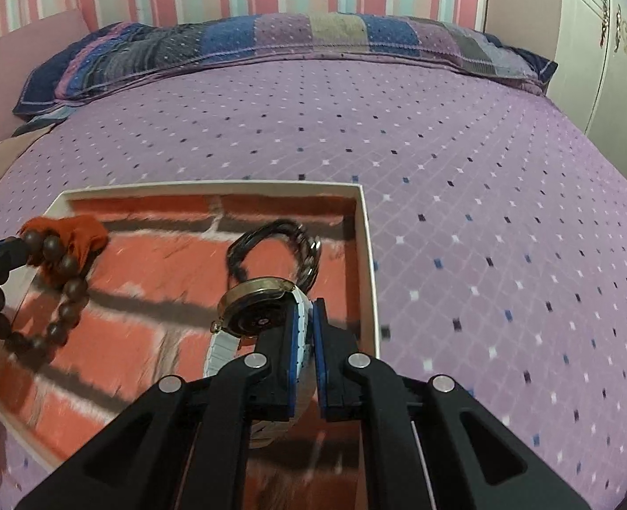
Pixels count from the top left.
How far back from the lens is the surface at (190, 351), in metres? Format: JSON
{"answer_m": 0.154}

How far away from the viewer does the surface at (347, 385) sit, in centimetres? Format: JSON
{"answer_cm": 6.8}

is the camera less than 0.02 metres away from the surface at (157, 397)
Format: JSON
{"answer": false}

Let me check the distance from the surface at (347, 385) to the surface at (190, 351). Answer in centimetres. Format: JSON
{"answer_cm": 12.5}

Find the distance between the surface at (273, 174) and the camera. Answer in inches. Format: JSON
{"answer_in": 10.4}

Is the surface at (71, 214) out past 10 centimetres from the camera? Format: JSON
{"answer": true}

